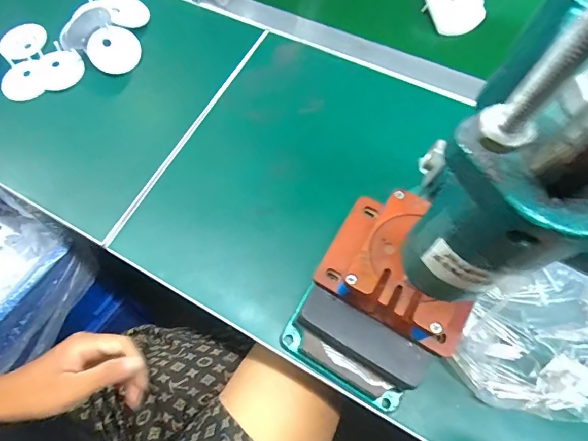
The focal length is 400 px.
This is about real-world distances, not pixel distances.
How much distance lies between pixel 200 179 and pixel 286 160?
0.360 ft

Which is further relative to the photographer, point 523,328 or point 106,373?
point 523,328

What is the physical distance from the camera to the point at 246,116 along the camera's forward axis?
0.47 metres

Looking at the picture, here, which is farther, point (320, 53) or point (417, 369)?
point (320, 53)

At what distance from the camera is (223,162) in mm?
466

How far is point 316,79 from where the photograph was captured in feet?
1.66

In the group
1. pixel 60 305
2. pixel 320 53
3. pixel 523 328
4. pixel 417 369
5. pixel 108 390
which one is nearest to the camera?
pixel 417 369

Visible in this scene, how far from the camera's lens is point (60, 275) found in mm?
566

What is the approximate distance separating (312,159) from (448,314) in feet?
0.89

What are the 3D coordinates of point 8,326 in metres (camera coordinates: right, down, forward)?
(-0.404, 0.149, 0.519)

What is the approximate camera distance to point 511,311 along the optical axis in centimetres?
39.6

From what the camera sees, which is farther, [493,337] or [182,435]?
[182,435]

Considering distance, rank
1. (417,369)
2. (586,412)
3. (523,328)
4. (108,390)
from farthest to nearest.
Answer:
(108,390) → (523,328) → (586,412) → (417,369)

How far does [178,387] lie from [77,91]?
390 millimetres

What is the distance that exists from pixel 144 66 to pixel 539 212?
494 millimetres

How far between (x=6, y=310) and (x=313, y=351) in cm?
44.4

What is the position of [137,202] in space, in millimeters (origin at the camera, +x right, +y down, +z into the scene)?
(-168, -20, 411)

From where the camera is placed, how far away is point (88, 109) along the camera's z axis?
520 millimetres

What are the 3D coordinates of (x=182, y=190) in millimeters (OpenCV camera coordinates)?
(-127, -34, 442)

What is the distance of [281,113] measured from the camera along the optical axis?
49.3 cm

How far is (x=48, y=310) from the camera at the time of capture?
572mm

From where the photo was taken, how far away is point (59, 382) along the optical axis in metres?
0.33

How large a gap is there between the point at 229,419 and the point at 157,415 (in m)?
0.08
